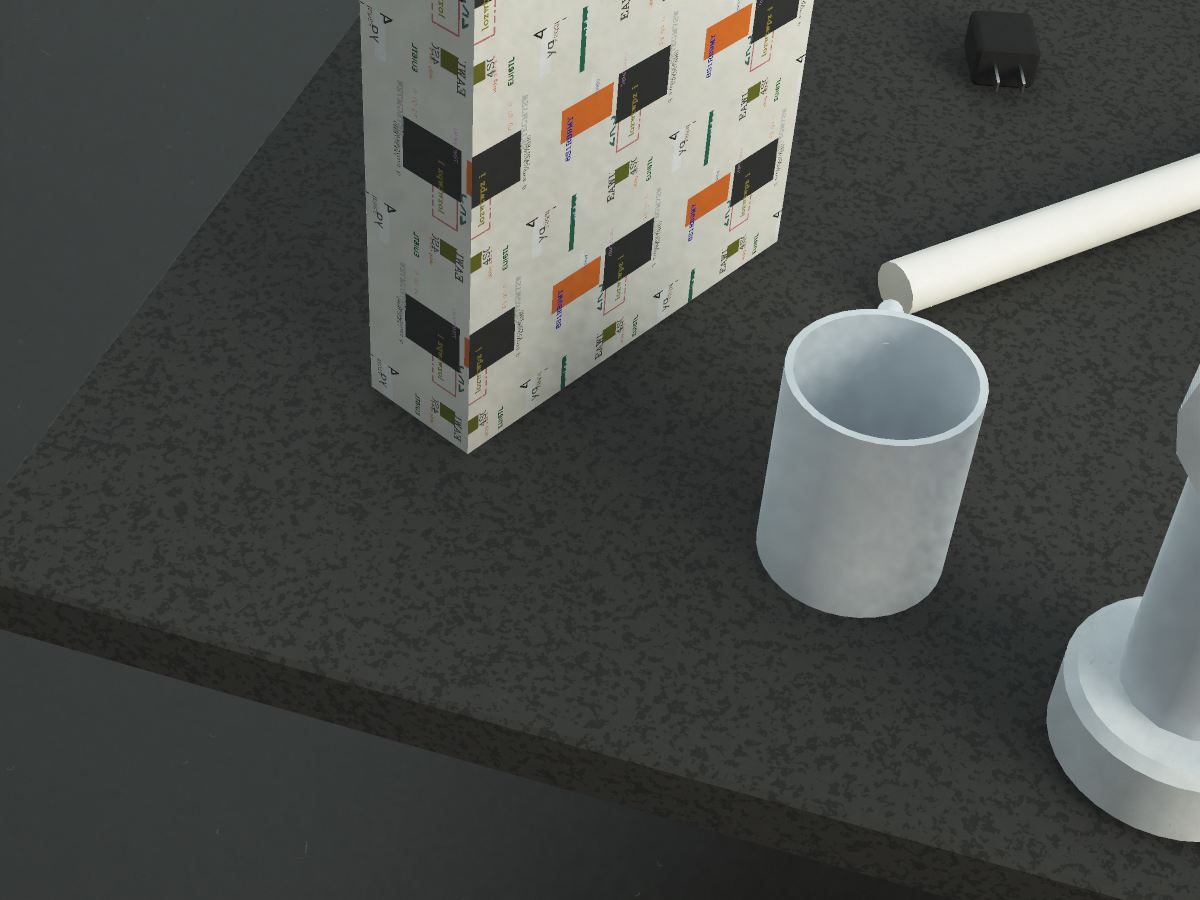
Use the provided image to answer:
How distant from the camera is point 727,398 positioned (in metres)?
0.81

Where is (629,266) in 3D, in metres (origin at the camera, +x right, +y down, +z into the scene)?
(0.012, -0.075, 0.799)

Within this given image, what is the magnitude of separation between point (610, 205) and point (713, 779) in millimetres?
230

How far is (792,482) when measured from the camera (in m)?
0.70

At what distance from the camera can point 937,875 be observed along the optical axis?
670 millimetres

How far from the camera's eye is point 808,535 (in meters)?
0.71

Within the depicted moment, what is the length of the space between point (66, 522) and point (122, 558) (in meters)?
0.03

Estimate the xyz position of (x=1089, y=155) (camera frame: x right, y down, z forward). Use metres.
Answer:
(0.238, -0.143, 0.953)

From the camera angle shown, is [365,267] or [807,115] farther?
[807,115]

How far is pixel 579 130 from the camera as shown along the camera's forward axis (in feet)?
2.37

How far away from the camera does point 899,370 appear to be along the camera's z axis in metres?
0.73

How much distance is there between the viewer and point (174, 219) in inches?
73.01

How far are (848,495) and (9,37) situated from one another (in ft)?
5.27

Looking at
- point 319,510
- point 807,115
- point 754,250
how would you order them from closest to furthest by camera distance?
1. point 319,510
2. point 754,250
3. point 807,115

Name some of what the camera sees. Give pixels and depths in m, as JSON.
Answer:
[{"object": "charger", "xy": [1002, 49], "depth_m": 0.976}]

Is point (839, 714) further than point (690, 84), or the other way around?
point (690, 84)

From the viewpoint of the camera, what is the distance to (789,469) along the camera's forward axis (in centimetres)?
70.2

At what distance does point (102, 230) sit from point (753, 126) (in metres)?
1.15
